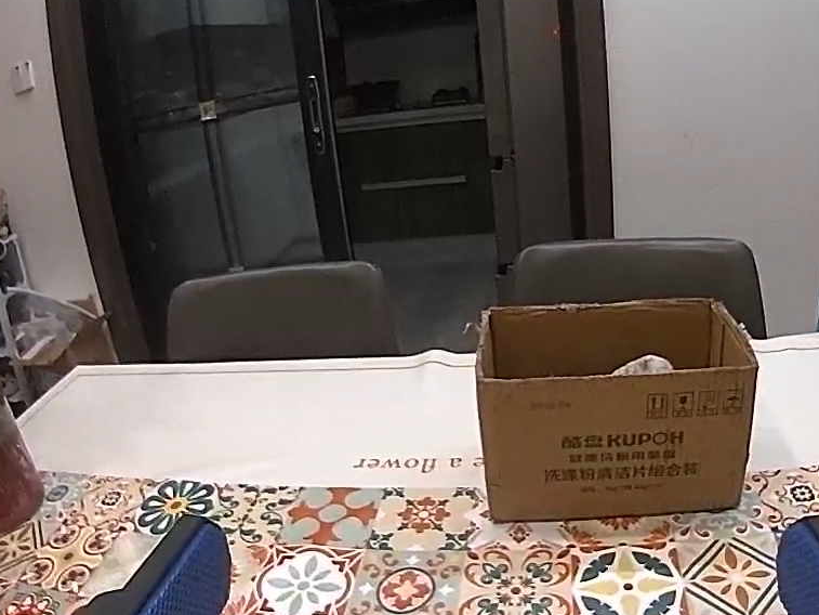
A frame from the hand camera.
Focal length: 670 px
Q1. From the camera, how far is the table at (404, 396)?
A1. 81.7 centimeters

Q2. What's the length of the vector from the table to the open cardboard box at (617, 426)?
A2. 35.5 centimeters

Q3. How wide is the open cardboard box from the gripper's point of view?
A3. 22.9 centimeters

